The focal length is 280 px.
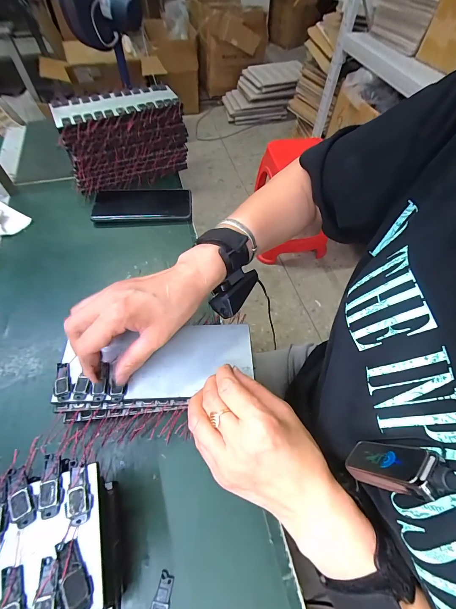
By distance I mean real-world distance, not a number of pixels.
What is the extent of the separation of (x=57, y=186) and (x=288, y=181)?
16.73 inches

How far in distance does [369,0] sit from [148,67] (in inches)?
42.88

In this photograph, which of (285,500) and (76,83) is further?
(76,83)

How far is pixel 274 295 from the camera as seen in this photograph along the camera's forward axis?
1.225m

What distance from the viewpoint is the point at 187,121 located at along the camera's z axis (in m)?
1.863

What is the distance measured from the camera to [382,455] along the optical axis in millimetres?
189

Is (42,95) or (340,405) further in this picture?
(42,95)

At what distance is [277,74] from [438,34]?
1.210 m

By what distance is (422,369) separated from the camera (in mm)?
191

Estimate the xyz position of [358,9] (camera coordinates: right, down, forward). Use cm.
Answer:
(49.4, -111.8, 106.2)

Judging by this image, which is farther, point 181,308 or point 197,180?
point 197,180

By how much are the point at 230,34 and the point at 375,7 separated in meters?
1.249

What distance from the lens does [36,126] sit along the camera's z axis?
0.614 meters

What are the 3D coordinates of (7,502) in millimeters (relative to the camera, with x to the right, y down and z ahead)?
(-152, 136, 193)

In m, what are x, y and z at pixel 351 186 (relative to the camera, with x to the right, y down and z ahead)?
(0.123, -0.118, 0.280)

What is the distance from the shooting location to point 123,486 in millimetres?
271

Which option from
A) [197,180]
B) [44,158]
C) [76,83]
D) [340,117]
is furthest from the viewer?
[197,180]

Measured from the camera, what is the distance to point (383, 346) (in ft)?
0.700

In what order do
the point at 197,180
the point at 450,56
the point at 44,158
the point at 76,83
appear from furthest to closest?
the point at 197,180, the point at 76,83, the point at 450,56, the point at 44,158

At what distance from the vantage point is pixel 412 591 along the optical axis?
0.627 ft

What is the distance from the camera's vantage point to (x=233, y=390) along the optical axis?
22.8cm

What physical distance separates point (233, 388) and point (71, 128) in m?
0.454

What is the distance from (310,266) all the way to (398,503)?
122.3 cm
